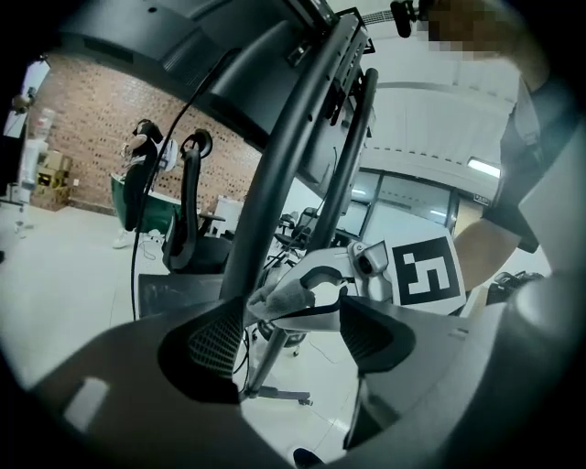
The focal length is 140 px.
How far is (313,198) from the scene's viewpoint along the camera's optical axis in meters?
3.56

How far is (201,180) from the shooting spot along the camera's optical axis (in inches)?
93.15

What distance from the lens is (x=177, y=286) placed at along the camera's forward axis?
283 mm

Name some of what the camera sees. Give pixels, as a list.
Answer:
- rough red-brown brick wall (92, 120)

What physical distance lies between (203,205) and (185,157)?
2401mm

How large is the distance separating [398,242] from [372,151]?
3546mm

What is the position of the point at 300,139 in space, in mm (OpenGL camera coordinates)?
(11, 118, -158)

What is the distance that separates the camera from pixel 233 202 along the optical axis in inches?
105.23

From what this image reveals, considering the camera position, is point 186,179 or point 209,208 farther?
point 209,208

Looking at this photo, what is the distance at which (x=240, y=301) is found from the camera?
0.272ft

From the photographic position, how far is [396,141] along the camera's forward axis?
79.35 inches

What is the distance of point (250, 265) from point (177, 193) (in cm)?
295.1

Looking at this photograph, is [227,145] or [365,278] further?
[227,145]

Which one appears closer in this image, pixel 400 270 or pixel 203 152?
pixel 400 270

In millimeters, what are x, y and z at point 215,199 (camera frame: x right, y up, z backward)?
(-1632, 696, -2697)

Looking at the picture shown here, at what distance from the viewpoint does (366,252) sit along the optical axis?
0.13 metres

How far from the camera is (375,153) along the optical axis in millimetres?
2593

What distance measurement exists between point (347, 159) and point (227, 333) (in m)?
0.39
